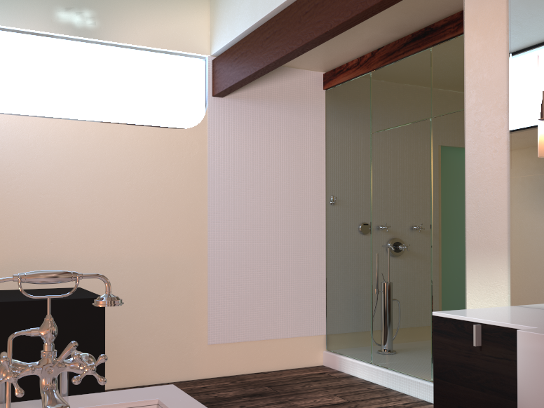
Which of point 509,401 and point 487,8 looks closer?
point 509,401

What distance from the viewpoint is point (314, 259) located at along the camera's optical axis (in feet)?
17.2

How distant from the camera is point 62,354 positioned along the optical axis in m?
1.39

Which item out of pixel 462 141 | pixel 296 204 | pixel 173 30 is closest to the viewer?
pixel 462 141

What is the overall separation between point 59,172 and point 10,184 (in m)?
0.33

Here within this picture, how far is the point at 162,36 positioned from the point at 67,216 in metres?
1.55

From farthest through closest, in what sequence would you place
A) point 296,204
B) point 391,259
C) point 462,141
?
point 296,204, point 391,259, point 462,141

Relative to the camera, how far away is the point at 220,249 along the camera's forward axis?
16.0 ft

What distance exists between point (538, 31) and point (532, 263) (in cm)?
78

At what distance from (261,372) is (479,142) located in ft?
10.6

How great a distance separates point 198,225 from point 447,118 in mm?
2006

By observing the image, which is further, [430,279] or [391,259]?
[391,259]

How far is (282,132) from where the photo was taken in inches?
204

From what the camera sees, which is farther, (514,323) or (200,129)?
(200,129)

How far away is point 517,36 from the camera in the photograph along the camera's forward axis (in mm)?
2187

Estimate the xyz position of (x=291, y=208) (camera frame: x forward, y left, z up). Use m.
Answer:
(5.17, -0.17, -0.04)

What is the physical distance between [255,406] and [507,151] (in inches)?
98.5

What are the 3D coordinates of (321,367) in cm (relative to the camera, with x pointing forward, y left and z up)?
(516, -42, -138)

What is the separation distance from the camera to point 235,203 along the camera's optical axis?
4949 millimetres

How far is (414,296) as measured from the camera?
423 cm

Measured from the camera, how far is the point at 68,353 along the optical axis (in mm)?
1394

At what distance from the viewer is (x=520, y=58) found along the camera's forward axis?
2.16m

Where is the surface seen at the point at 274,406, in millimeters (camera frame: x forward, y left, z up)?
(3964, -16, -1314)
